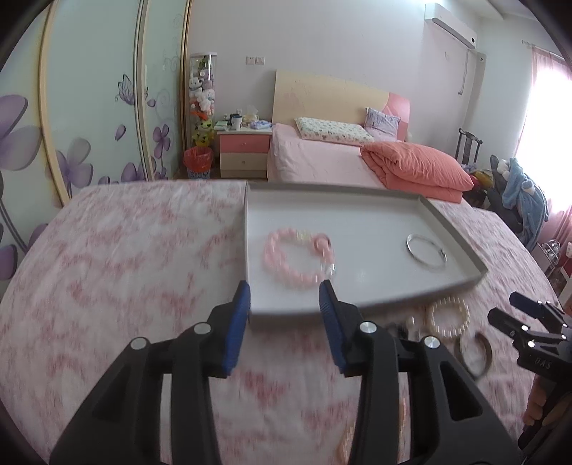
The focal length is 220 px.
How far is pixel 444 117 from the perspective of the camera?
6.492 ft

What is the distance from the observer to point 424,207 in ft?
1.16

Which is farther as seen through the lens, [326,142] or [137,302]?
[326,142]

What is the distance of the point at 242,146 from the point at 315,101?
2.721 ft

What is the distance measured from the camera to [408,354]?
6.0 centimetres

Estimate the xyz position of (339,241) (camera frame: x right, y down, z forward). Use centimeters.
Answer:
(7.0, 1.1, 27.6)

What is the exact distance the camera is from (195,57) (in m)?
1.35

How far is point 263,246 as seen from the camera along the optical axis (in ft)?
0.83

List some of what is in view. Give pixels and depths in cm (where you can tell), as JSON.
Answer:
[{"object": "floral cloth", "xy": [125, 272], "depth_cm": 19.8}, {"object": "pink bead bracelet", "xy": [299, 258]}, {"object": "silver bangle", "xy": [426, 250]}, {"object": "grey tray", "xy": [451, 231], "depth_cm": 29.0}]

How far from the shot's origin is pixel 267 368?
0.494ft

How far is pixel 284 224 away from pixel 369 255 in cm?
11.9

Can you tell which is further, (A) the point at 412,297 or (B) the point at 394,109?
(B) the point at 394,109

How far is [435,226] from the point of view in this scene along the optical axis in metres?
0.33

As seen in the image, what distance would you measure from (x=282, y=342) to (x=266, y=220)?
0.17m

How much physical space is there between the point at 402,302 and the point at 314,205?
0.20 metres

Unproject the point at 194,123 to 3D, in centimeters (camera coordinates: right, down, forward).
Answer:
(-83.2, -101.2, 171.5)

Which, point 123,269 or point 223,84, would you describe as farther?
point 223,84

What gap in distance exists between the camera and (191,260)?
8.95 inches
